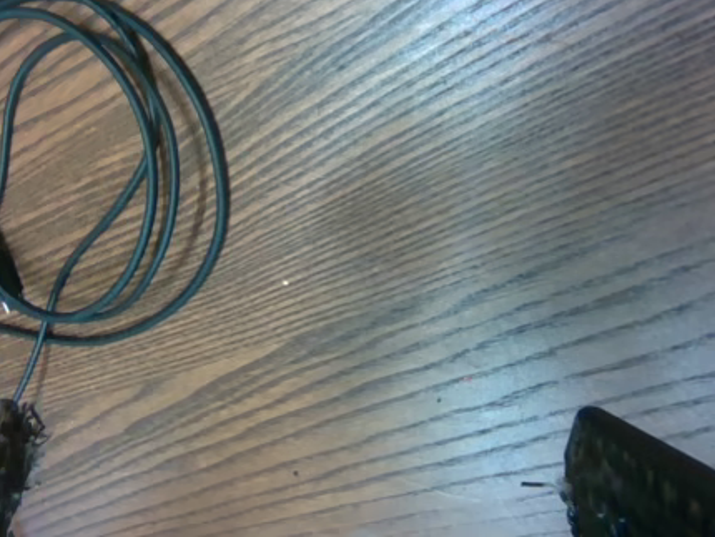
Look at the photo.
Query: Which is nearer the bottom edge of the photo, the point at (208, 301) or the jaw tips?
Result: the jaw tips
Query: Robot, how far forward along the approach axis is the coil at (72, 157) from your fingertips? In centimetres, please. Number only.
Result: 14.5
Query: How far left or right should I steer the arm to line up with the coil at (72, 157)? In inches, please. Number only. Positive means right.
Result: -3.9
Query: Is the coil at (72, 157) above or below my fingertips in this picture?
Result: above
